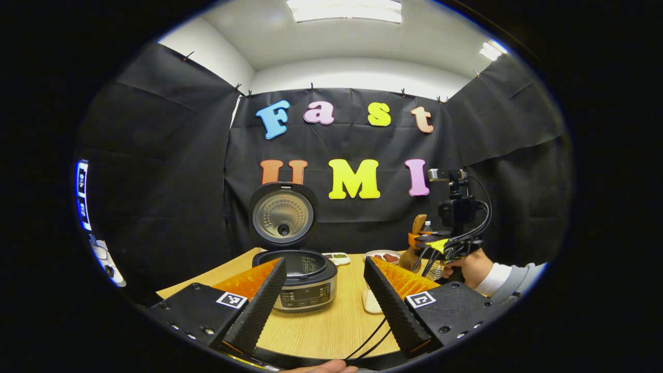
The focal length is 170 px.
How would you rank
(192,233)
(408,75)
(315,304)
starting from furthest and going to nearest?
(408,75), (192,233), (315,304)

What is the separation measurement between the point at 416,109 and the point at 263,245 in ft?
4.747

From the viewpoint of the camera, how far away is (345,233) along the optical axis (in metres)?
1.001

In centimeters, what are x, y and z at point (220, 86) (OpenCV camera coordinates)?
(-80.8, -84.3, 79.0)

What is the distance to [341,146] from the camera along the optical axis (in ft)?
3.549

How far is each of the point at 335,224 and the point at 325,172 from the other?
374 millimetres

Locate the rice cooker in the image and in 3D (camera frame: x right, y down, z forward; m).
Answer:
[296, 282], at (-0.074, 0.236, 0.301)

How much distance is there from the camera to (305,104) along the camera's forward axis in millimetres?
1126

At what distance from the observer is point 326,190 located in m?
1.029

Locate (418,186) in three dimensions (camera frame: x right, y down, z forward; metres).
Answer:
(0.590, -0.005, 0.994)

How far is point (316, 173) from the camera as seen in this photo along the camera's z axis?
104.4cm

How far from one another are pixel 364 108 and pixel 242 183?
1090 mm

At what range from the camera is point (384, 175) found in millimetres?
1056

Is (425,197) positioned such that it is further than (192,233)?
Yes

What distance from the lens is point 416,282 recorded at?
0.288 feet

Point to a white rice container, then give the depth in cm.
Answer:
(370, 303), 32.6 cm

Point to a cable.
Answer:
[370, 336]

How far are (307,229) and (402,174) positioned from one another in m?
0.785

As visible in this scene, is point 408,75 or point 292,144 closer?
point 292,144

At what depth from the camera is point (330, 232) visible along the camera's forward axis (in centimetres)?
100.0
